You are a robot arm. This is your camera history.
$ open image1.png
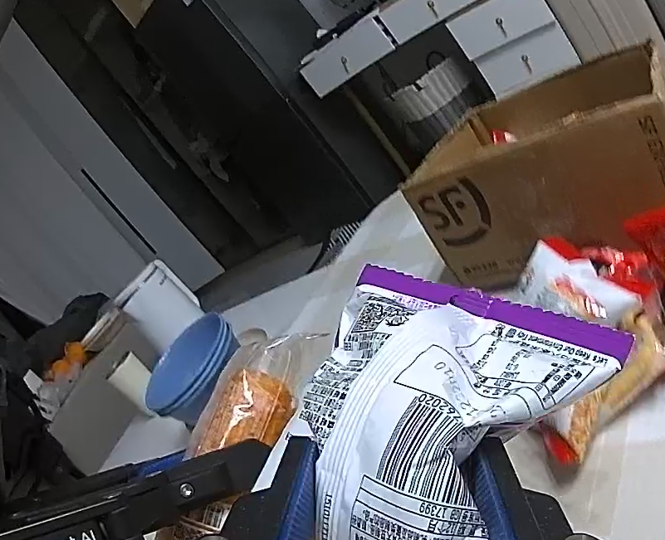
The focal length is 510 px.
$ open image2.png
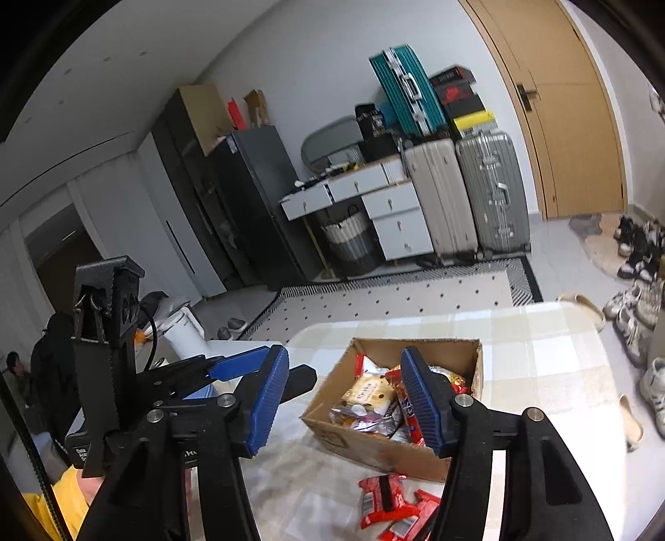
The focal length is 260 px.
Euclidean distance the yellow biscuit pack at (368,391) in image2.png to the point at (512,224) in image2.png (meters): 1.56
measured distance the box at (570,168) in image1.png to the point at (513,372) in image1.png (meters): 0.24
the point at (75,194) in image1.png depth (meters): 3.59
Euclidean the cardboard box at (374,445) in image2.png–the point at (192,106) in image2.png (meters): 3.06
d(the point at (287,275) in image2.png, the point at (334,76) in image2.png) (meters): 1.91
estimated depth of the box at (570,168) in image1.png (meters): 0.30
